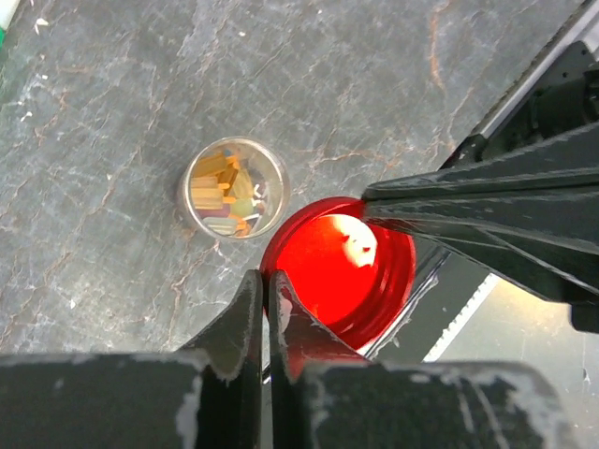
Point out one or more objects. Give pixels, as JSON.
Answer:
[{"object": "small clear jar", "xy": [184, 192]}]

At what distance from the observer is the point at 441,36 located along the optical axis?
0.423 metres

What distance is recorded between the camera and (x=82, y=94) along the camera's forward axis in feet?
1.011

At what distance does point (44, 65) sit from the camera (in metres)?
0.298

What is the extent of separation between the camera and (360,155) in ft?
1.289

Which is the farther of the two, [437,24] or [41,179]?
[437,24]

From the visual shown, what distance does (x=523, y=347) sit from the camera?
0.465 m

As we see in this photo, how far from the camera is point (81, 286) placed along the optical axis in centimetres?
31.0

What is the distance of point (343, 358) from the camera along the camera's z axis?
73 millimetres

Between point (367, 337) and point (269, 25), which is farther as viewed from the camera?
point (269, 25)

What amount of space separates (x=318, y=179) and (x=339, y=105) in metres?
0.073

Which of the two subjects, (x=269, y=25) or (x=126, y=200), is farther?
(x=269, y=25)

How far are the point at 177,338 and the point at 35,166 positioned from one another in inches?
7.01

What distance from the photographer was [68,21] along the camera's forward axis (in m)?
0.304

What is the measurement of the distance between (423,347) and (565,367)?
0.664 feet

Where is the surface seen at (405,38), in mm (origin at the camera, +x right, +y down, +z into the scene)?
(105, -185, 408)

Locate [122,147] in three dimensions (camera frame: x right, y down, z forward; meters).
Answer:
(-0.144, -0.063, 0.319)

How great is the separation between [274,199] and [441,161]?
0.206 meters
